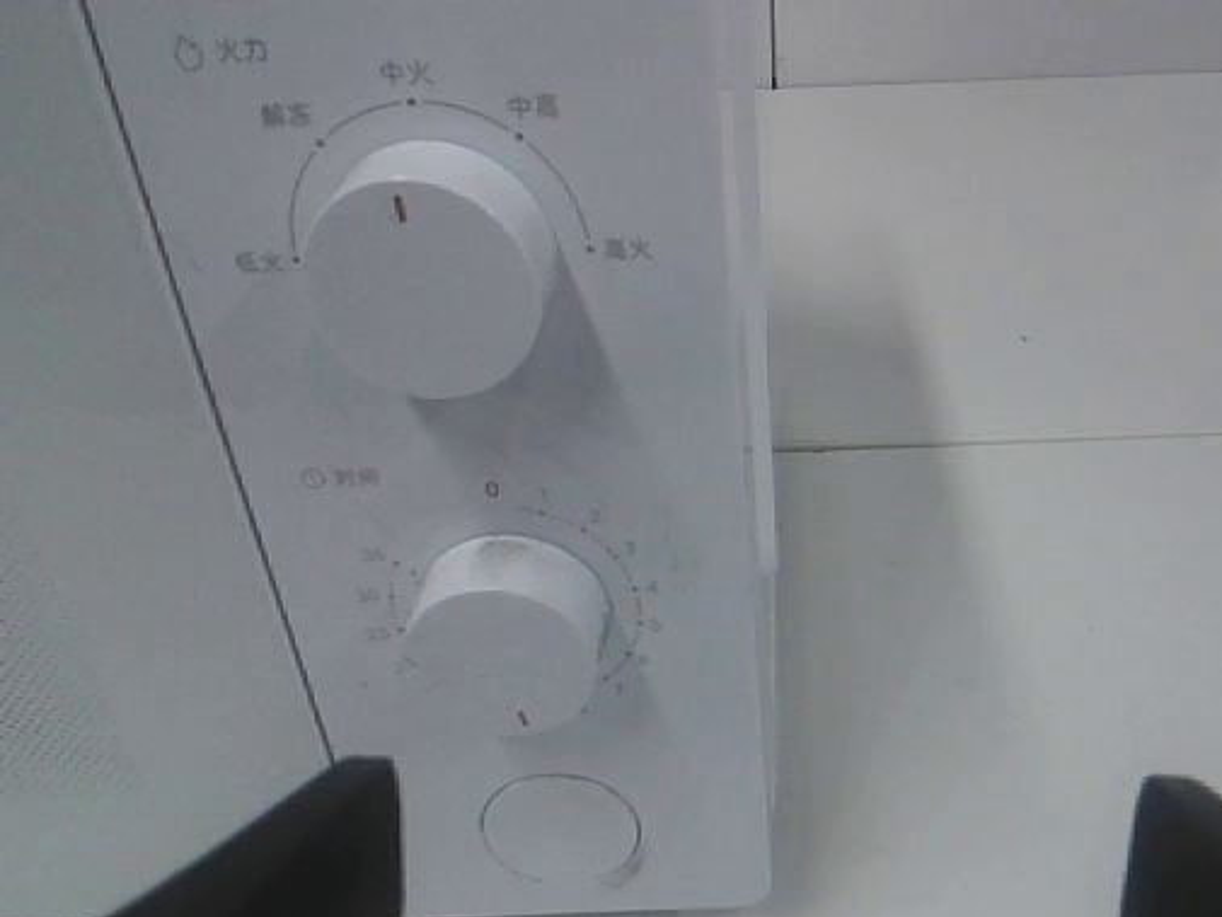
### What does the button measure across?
3.6 cm

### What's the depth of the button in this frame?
27.3 cm

